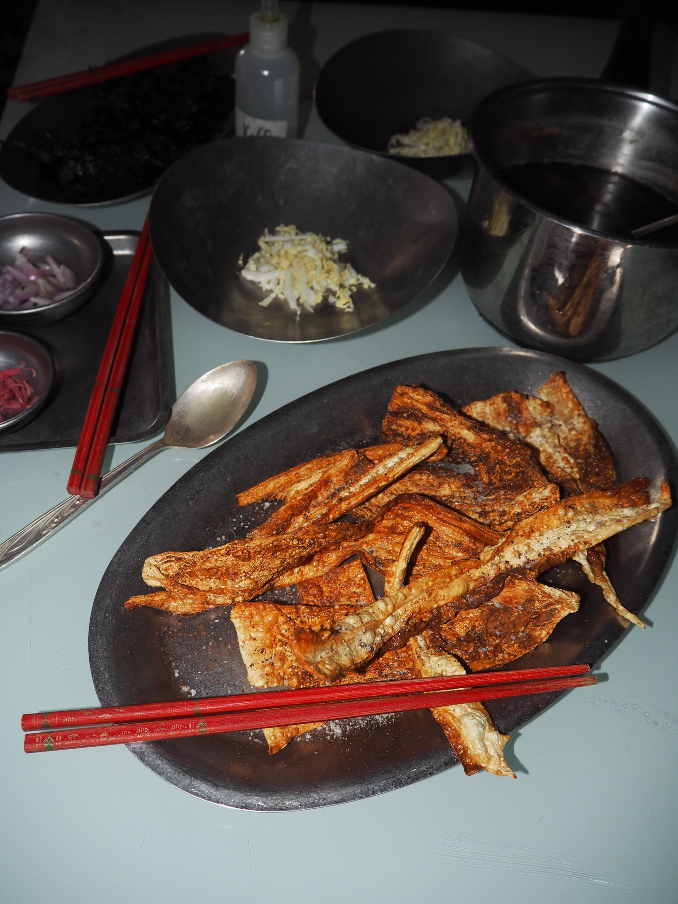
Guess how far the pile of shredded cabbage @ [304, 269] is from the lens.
I'd say 49.9 cm.
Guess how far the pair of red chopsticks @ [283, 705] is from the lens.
I'd say 35.5 cm.
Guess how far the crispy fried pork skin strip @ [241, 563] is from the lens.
I'd say 37.9 cm.
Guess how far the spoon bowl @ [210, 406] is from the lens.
I'd say 45.1 cm.
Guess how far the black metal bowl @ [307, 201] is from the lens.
I'd say 53.0 cm.
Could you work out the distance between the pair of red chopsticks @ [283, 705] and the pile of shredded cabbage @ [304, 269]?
About 25.0 cm.
